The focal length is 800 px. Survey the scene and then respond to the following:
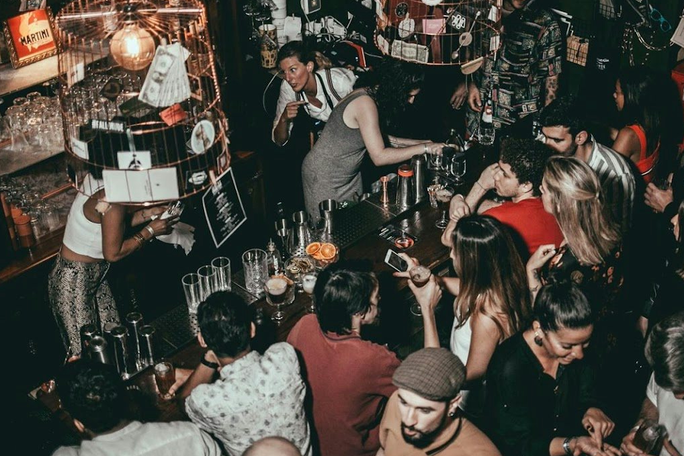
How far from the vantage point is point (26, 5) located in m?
4.27

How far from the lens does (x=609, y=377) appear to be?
465 centimetres

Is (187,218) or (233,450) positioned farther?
(187,218)

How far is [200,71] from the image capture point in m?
2.99

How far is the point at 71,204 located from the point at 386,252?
2.09m

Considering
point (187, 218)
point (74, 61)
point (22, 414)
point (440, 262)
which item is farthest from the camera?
point (187, 218)

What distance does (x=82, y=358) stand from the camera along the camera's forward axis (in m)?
3.05

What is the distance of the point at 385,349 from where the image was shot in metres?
3.23

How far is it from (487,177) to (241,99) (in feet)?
6.66

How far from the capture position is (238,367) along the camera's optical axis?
3.06 meters

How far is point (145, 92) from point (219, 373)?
1361 millimetres

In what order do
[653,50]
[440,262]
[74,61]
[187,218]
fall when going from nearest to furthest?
[74,61]
[440,262]
[187,218]
[653,50]

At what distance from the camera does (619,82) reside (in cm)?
515

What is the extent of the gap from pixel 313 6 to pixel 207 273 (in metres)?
3.18

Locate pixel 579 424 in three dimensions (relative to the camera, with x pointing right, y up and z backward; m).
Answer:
(1.04, -0.86, -3.45)

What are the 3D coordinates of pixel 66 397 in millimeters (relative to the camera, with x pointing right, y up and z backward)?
(-949, -583, -2810)

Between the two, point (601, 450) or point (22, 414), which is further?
point (22, 414)

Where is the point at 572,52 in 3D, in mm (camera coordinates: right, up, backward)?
(2197, 1681, -7479)

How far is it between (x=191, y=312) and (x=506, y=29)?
3530 millimetres

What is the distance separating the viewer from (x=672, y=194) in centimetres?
482

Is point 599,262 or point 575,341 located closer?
point 575,341

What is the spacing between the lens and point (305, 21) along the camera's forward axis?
6489mm

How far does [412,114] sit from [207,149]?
4.55 m
